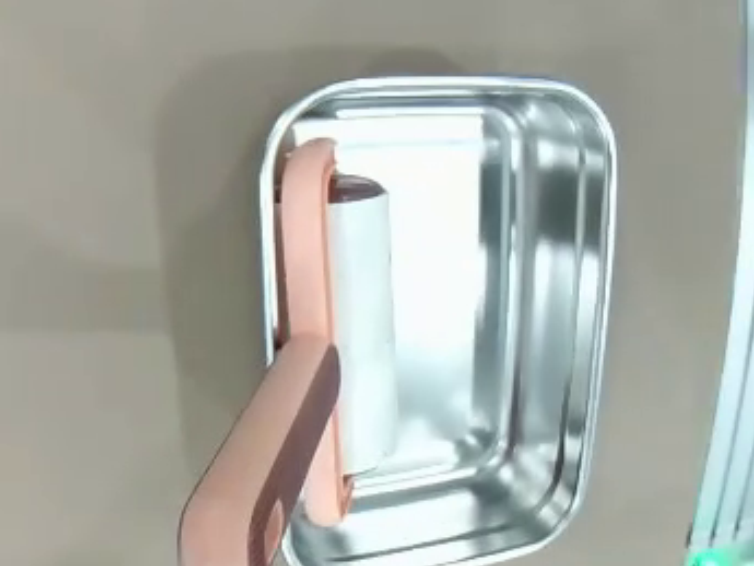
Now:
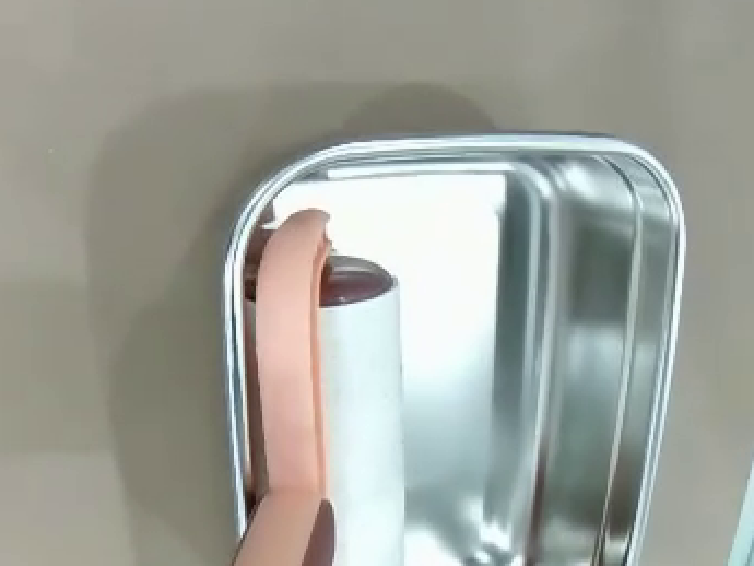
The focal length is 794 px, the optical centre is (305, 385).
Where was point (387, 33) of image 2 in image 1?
[385, 11]
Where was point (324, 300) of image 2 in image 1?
[331, 199]
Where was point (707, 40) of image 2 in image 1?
[653, 13]
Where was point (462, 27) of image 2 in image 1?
[444, 5]
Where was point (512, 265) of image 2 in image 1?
[488, 193]
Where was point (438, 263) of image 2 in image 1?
[427, 189]
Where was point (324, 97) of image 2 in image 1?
[336, 59]
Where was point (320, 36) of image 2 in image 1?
[333, 13]
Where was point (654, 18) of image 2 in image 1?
out of view
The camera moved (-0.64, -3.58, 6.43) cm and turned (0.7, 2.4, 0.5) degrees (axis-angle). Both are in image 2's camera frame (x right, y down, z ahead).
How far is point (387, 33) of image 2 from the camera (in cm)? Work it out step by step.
In image 1: (385, 11)
Lens distortion: too large to triangulate
Depth ≈ 21.3 cm
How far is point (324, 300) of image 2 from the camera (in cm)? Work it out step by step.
In image 1: (331, 199)
Lens distortion: small
With the camera's turn undone = (331, 199) rotated by (-0.7, -2.4, -0.5) degrees = (296, 209)
Shift in y = 209 - 300 = -91 px
Pixels from centre = 209 - 385 = -176 px
Depth = (focal length * move down - pixels from centre * move ahead) / shift = (794 * (-3.58) - (-176) * 6.43) / (-91) = (-2842.52 - (-1131.68)) / (-91) = -1710.84 / (-91) = 18.8 cm
